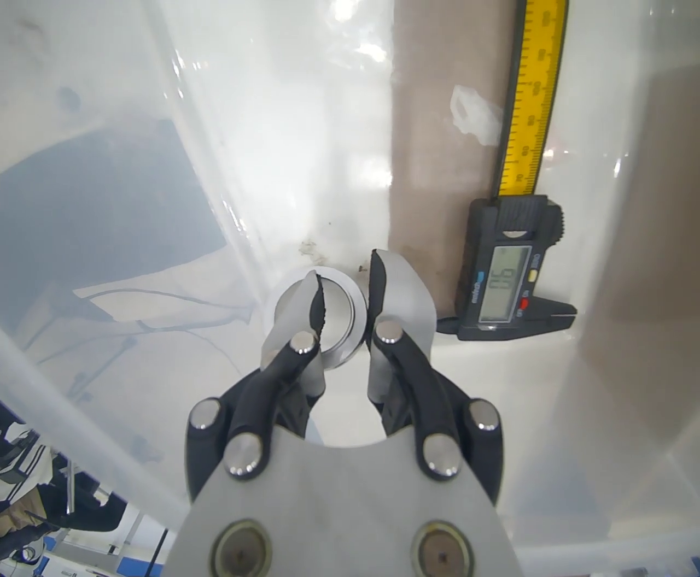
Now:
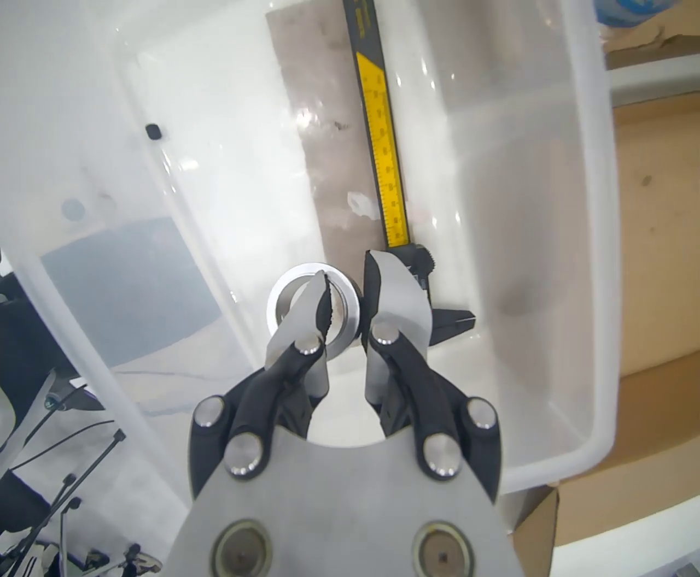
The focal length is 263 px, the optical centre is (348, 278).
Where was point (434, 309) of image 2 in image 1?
[533, 297]
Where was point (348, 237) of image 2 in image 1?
[435, 169]
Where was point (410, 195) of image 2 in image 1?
[557, 112]
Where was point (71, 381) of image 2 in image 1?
[74, 293]
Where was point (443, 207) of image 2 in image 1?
[598, 144]
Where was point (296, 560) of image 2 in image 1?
on the gripper
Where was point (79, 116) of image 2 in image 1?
out of view
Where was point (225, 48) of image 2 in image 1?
out of view
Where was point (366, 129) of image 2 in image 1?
out of view
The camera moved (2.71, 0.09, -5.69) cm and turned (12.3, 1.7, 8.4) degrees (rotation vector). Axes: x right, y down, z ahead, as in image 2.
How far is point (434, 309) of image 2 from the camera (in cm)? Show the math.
Match in image 1: (533, 297)
Lens distortion: small
With the camera's turn undone = (533, 297) rotated by (-12.3, -1.7, -8.4) degrees = (531, 327)
Parallax in x = 531 - 434 = 97 px
Pixels from centre = 531 - 348 = 183 px
Depth = (focal length * move right - pixels from centre * move ahead) / parallax = (263 * 2.71 - 183 * (-5.69)) / 97 = (712.73 - (-1041.27)) / 97 = 1754 / 97 = 18.1 cm
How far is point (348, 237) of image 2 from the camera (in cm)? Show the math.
Match in image 1: (435, 169)
Lens distortion: small
With the camera's turn undone = (435, 169) rotated by (-12.3, -1.7, -8.4) degrees = (409, 221)
Parallax in x = 409 - 348 = 61 px
Pixels from centre = 409 - 348 = 61 px
Depth = (focal length * move right - pixels from centre * move ahead) / parallax = (263 * 2.71 - 61 * (-5.69)) / 61 = (712.73 - (-347.09)) / 61 = 1059.82 / 61 = 17.4 cm
